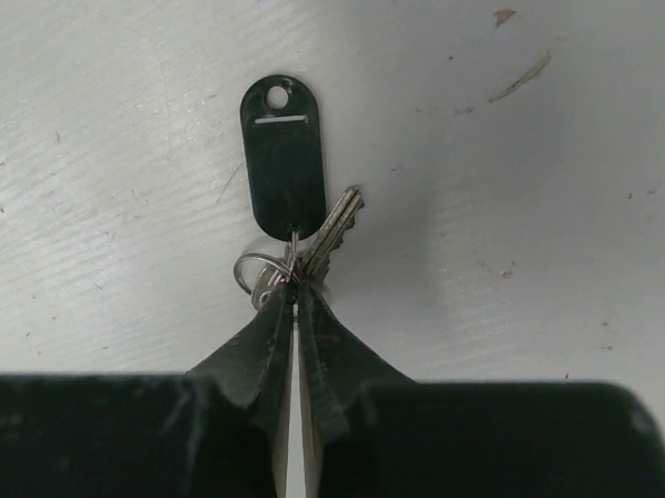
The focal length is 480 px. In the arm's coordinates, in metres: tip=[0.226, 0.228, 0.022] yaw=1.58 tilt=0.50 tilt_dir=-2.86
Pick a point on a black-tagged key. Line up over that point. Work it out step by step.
Black-tagged key: at (279, 103)
Going straight down, the gripper lands at: (297, 282)
Gap right in the picture ≈ -0.005 m
Gap up in the picture ≈ 0.057 m
Picture right, in the arm's axes = (cos(yaw), sin(yaw)) = (cos(1.58), sin(1.58)) = (-0.009, 1.000)
Picture up, in the arm's axes = (-sin(yaw), cos(yaw)) = (-1.000, -0.009)
Move = gap right × picture right + gap up × picture up = -0.005 × (-0.009, 1.000) + 0.057 × (-1.000, -0.009) = (-0.057, -0.006) m
New position = tip + move = (0.226, 0.228) + (-0.057, -0.006) = (0.169, 0.222) m
Distance to move = √((-0.057)² + (-0.006)²) = 0.057 m
Already lined up (within 0.02 m)? 0.057 ≥ 0.02, so no
